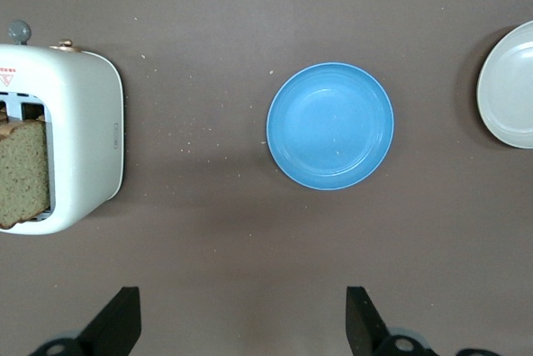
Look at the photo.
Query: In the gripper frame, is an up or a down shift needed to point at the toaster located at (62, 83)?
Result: up
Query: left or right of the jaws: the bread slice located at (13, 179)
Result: left
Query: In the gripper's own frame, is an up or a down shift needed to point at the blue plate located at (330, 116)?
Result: up
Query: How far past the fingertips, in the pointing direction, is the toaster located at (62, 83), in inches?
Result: 9.2 in
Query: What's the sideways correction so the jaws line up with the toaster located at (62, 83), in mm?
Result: left: 217 mm
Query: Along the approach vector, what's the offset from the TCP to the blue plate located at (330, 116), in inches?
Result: 15.8 in
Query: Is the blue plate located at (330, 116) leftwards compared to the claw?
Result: no
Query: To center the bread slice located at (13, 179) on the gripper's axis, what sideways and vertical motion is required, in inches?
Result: left: 10.1 in; up: 1.0 in
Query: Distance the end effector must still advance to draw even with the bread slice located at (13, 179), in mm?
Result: 203 mm
